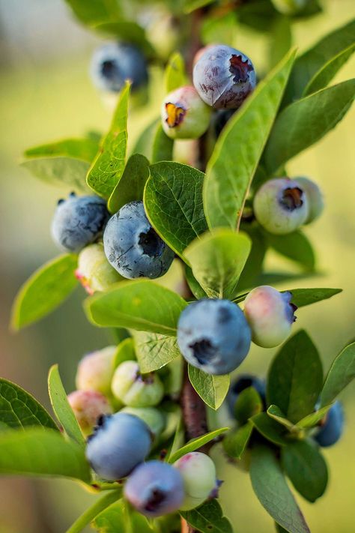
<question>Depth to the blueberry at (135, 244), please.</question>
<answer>about 6.8 inches</answer>
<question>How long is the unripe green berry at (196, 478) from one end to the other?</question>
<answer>about 0.4 inches</answer>
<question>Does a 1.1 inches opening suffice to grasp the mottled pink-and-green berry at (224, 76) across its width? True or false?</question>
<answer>true</answer>
